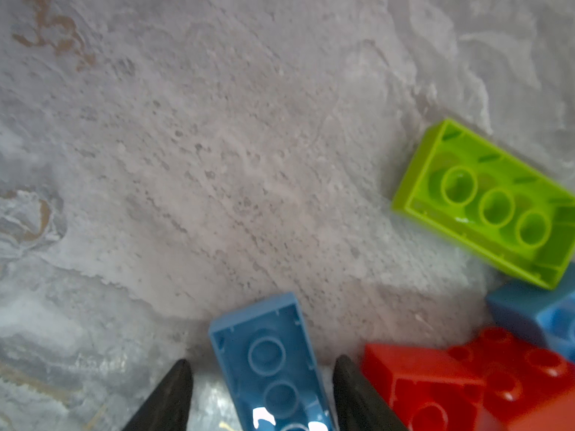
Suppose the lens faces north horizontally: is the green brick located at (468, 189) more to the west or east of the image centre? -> east
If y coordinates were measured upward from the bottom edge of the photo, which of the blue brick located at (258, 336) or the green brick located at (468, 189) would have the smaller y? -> the blue brick
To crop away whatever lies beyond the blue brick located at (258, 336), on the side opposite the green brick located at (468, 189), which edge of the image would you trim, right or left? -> left
